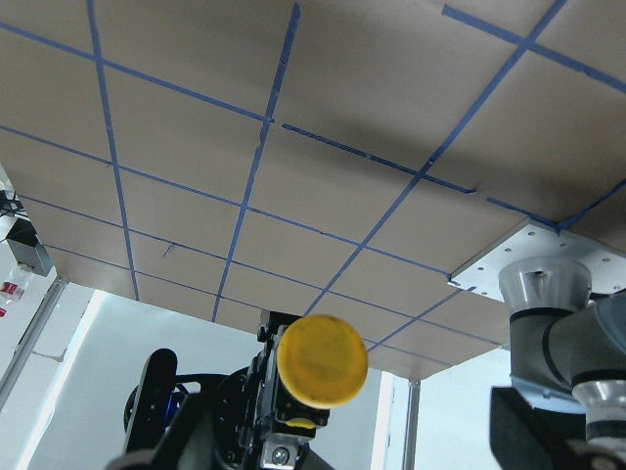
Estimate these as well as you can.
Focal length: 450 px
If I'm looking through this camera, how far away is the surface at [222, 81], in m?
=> 0.602 m.
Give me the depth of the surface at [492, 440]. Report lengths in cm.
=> 14.5 cm or so.
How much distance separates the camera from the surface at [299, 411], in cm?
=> Maybe 22.4 cm.
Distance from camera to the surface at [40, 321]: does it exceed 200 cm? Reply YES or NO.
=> NO
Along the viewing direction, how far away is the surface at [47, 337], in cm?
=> It's roughly 187.9 cm from the lens.
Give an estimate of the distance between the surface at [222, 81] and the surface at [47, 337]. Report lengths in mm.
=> About 1730 mm, straight-line.
